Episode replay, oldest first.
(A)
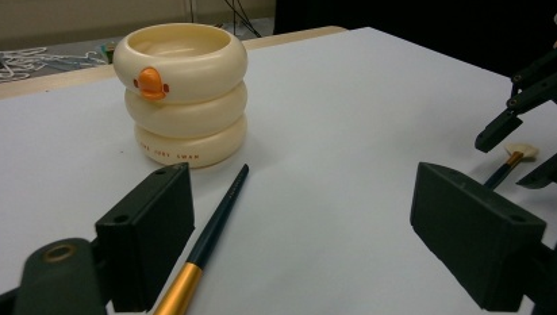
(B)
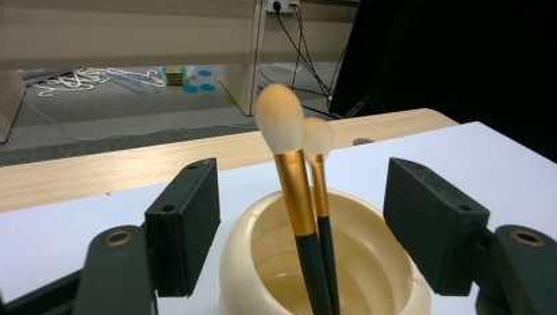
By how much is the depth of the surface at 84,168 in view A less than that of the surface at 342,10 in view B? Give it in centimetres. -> 128.7cm.
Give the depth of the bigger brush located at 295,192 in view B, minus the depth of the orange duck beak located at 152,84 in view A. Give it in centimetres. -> -4.3cm.
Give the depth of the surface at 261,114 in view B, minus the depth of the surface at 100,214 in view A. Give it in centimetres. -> -7.8cm.
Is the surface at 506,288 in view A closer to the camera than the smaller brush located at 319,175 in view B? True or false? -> True.
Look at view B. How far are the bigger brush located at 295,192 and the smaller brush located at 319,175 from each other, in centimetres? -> Approximately 2.0cm.
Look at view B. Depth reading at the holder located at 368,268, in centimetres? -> Approximately 17.1cm.
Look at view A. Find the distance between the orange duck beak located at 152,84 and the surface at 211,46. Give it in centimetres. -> Approximately 8.7cm.
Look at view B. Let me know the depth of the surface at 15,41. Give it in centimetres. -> Approximately 106.1cm.
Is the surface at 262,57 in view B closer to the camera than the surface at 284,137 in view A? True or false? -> False.
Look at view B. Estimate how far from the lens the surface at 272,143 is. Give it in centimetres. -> Approximately 15.0cm.
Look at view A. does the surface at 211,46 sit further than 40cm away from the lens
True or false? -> False.
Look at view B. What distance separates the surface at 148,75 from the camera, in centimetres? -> Approximately 197.8cm.
